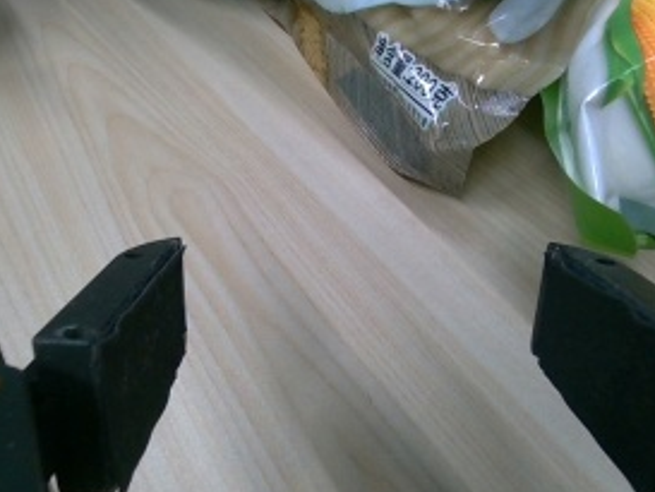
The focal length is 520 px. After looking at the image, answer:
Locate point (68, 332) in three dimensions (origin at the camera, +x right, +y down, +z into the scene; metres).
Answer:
(-0.033, 0.011, 0.065)

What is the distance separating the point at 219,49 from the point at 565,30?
13.2cm

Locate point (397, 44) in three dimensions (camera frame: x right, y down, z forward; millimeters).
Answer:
(20, -59, 152)

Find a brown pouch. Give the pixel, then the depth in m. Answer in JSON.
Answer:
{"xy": [401, 78], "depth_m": 0.150}

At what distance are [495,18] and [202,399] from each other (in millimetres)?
134

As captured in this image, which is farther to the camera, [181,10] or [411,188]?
[181,10]

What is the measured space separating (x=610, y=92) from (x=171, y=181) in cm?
13.3

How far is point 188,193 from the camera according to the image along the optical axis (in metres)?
0.175

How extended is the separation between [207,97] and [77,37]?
84 mm

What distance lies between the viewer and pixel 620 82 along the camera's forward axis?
4.63 inches

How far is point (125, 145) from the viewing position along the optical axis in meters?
0.190

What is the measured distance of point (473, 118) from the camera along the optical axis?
138mm

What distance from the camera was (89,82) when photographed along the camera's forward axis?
0.695 feet

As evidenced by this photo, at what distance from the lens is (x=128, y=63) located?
21.4 cm

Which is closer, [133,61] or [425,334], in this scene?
[425,334]

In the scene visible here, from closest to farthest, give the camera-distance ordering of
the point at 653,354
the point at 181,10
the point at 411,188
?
1. the point at 653,354
2. the point at 411,188
3. the point at 181,10

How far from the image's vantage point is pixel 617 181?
119 mm

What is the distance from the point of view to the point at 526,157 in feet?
0.529
